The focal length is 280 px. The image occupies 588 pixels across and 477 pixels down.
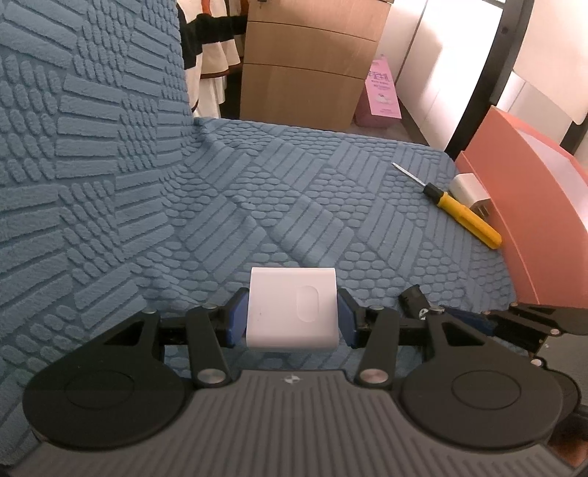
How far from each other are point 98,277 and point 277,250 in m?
0.143

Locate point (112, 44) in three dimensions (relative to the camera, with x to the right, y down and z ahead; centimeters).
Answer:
(-12.3, -12.6, 12.4)

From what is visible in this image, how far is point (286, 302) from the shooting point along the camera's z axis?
14.2cm

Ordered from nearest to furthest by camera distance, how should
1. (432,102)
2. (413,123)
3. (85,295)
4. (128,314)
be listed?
(85,295) < (128,314) < (432,102) < (413,123)

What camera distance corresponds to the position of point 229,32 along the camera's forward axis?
57.4 centimetres

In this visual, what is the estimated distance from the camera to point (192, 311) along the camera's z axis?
96mm

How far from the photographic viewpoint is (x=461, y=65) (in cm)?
72.8

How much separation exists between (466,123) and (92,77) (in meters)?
0.440

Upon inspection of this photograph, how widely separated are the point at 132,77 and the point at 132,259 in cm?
14.1

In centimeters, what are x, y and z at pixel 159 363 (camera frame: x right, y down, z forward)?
(-3.5, 3.5, 6.0)

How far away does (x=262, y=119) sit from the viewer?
916 millimetres

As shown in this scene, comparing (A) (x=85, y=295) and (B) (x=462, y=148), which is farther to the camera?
(B) (x=462, y=148)

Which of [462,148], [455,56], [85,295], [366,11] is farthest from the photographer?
[455,56]

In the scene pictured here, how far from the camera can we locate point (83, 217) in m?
0.130

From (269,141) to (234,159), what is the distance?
0.170 ft

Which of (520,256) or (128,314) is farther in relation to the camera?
(520,256)

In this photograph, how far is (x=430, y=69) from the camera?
3.003ft

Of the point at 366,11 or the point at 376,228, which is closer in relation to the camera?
the point at 376,228

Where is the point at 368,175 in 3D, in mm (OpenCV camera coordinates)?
(84, -62, 301)

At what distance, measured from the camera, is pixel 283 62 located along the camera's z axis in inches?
29.09

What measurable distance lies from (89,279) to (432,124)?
116.4cm

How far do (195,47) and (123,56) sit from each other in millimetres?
302

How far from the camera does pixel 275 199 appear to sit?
10.28 inches
